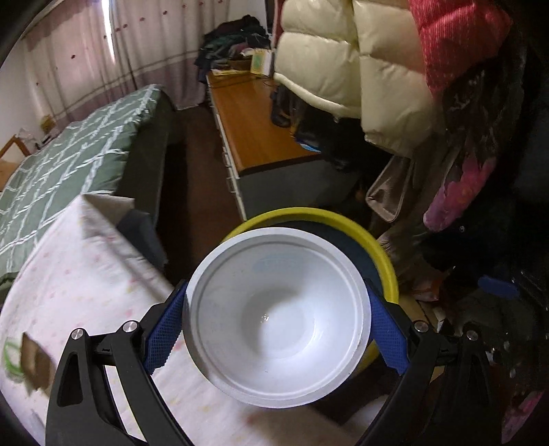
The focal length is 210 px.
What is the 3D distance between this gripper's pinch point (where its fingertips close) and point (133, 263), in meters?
0.23

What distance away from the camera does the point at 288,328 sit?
109 mm

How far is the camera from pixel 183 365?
13.9 centimetres

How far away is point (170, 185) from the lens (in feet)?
4.80

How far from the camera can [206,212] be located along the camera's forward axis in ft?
4.24

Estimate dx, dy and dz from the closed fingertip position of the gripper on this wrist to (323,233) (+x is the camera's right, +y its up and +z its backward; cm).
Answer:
(7.7, 2.4, -17.7)

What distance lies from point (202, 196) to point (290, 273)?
1.38m

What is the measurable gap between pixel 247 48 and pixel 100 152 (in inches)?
56.59

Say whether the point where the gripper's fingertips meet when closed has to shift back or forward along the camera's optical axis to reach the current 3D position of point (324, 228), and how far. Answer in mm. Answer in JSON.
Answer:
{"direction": "forward", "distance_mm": 172}

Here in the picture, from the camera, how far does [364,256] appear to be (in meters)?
0.28

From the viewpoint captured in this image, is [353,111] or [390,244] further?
[390,244]

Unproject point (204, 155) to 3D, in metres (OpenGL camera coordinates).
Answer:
(-0.575, 0.603, -1.666)

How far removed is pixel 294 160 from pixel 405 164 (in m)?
0.35

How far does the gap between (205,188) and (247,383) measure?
1.46m

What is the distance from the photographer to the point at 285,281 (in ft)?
0.38

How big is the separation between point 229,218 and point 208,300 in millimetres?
1179

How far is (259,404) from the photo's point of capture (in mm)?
72

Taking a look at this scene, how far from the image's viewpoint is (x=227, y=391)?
0.08 meters

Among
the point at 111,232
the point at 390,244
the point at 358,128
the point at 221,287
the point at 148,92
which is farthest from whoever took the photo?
the point at 148,92

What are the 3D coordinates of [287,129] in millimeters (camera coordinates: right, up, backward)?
(55, 339, -681)

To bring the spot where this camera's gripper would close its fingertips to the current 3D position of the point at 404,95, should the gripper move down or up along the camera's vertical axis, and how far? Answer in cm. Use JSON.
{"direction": "up", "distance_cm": 19.2}

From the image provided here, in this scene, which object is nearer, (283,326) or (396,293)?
(283,326)

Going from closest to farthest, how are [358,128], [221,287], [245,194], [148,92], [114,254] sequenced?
[221,287] → [114,254] → [358,128] → [245,194] → [148,92]

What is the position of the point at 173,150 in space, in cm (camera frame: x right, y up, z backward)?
(-93.2, 72.5, -176.3)

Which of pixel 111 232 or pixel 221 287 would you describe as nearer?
pixel 221 287

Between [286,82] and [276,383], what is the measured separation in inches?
18.99

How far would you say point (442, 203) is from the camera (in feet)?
0.74
